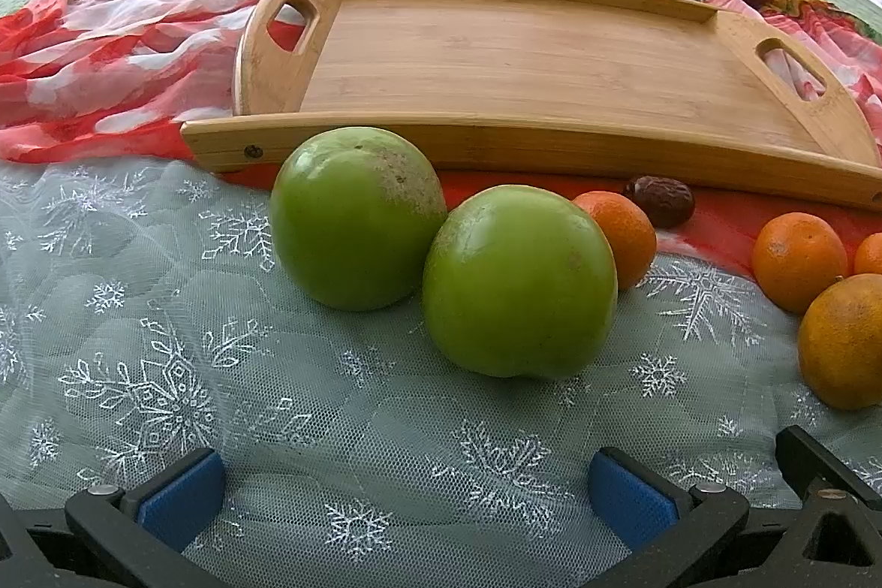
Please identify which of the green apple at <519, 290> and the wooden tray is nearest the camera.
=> the green apple
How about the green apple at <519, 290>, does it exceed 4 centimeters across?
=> yes
